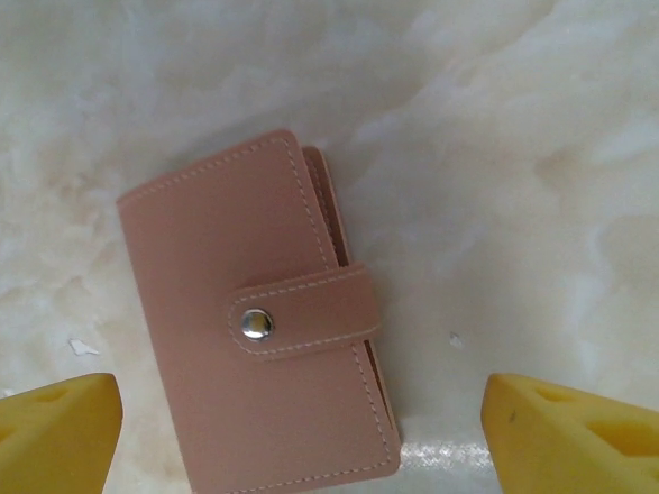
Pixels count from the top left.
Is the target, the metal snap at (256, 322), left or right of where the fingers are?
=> left
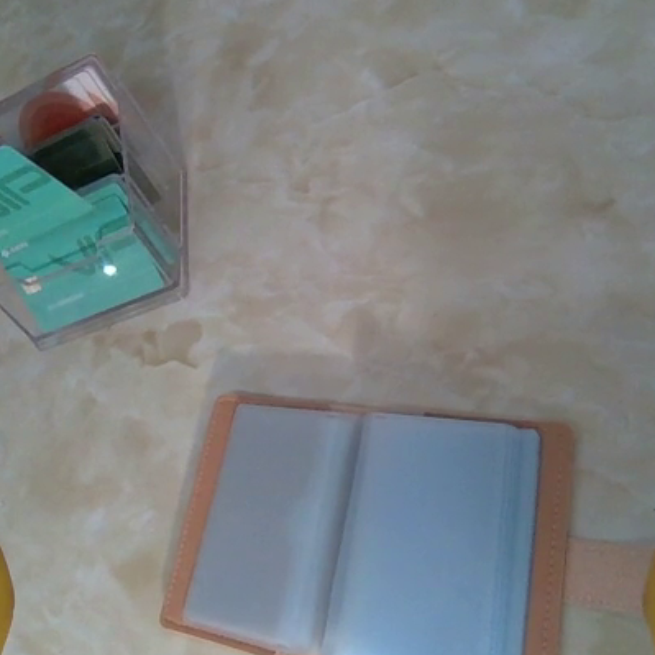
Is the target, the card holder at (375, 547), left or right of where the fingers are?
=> right
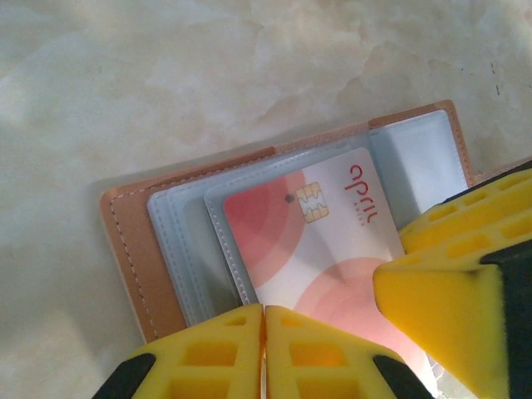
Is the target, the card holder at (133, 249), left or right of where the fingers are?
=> left
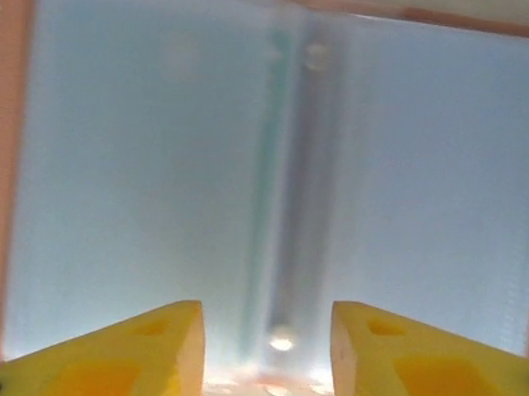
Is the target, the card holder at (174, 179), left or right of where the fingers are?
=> left
